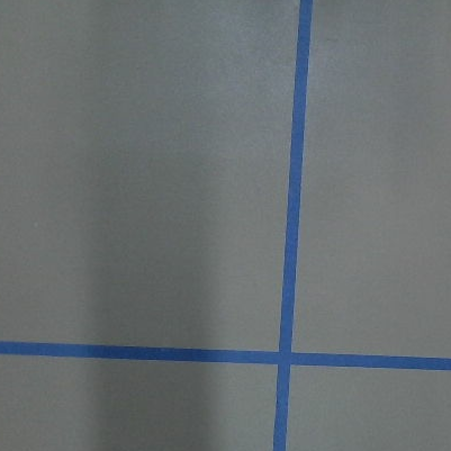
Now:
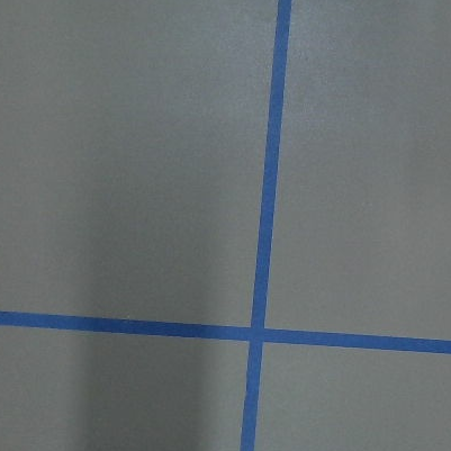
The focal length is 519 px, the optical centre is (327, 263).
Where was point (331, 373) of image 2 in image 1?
[353, 392]
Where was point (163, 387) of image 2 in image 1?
[200, 408]
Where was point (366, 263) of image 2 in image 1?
[383, 289]
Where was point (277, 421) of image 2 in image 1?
[305, 437]
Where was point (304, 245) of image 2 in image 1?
[326, 274]
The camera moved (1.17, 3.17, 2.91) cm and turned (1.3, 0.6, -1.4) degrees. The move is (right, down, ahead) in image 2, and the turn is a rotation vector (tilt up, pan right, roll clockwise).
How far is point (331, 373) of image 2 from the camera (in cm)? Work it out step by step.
Match in image 1: (353, 392)
Lens distortion: small
Corrected for the turn = (353, 392) rotated by (-1.3, -0.6, 1.4) degrees = (344, 405)
Parallax in y = 405 − 373 = 32 px
Pixels from centre = 405 − 263 = 142 px
Depth = (focal length × move down − pixels from centre × move ahead) / parallax = (519 × 3.17 − 142 × 2.91) / 32 = (1645.23 − 413.22) / 32 = 1232.01 / 32 = 38.5 cm
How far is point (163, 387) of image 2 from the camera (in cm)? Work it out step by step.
Match in image 1: (200, 408)
Lens distortion: small
Corrected for the turn = (200, 408) rotated by (-1.3, -0.6, 1.4) degrees = (190, 418)
Parallax in y = 418 − 387 = 31 px
Pixels from centre = 418 − 263 = 155 px
Depth = (focal length × move down − pixels from centre × move ahead) / parallax = (519 × 3.17 − 155 × 2.91) / 31 = (1645.23 − 451.05) / 31 = 1194.18 / 31 = 38.5 cm
